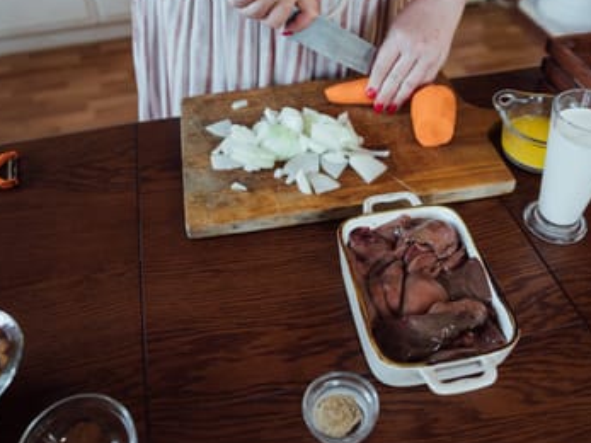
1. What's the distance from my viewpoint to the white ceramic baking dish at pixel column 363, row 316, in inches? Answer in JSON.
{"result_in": 21.5}
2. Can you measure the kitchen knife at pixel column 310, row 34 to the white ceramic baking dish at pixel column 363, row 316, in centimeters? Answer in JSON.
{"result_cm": 36.8}
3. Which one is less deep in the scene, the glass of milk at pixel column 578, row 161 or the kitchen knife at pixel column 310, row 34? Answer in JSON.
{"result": "glass of milk"}
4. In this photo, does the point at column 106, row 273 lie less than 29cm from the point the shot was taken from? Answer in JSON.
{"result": false}
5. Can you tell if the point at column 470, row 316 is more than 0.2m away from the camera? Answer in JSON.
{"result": true}
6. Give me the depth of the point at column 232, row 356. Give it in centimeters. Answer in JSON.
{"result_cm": 58.4}
